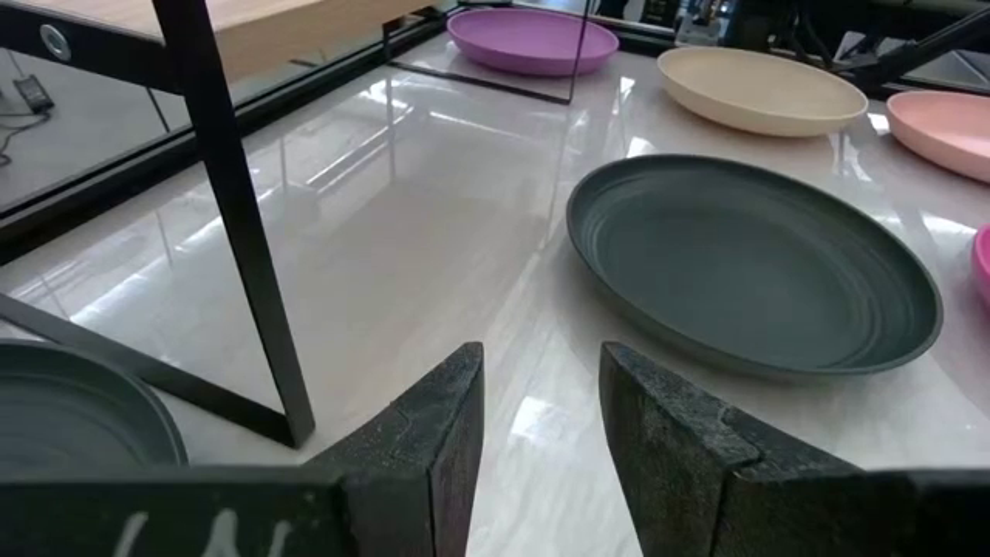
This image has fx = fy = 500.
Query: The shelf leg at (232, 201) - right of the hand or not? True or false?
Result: false
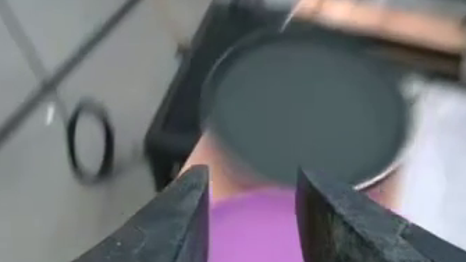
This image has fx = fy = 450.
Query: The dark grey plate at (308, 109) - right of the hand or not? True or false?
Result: true
